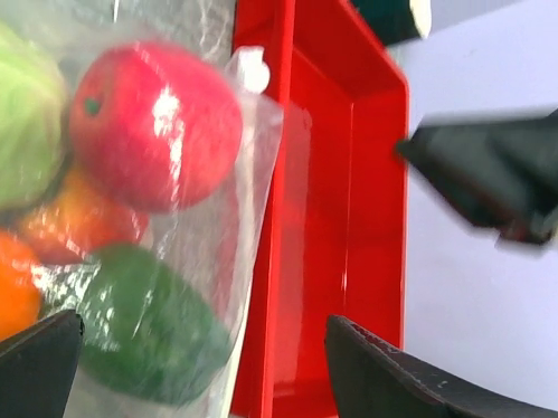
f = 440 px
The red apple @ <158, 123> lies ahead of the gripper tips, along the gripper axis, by 9 cm.
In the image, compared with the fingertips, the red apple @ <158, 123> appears higher.
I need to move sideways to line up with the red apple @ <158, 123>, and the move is 2 cm left.
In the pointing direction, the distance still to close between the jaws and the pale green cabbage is 7 cm.
